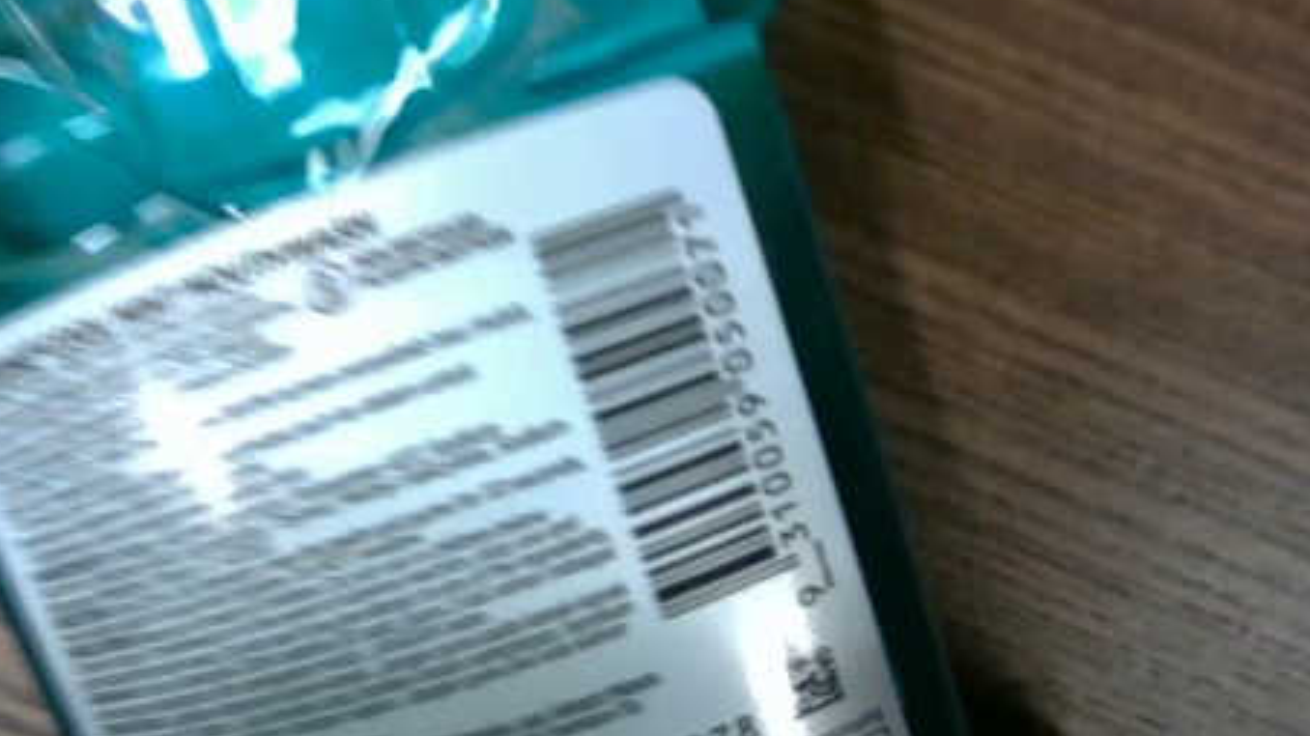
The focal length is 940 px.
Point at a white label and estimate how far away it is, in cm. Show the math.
Position in the image: (389, 462)
Edges: (70, 725), (827, 473)
Size in the image = √((827 - 70)² + (725 - 473)²) = 798 px
Actual size ≈ 5.3 cm
Depth = focal length × actual size / size in the image = 940 × 5.3 / 798 = 6.2 cm
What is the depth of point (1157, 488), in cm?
9.2
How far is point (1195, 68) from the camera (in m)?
0.085
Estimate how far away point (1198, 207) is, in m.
0.087
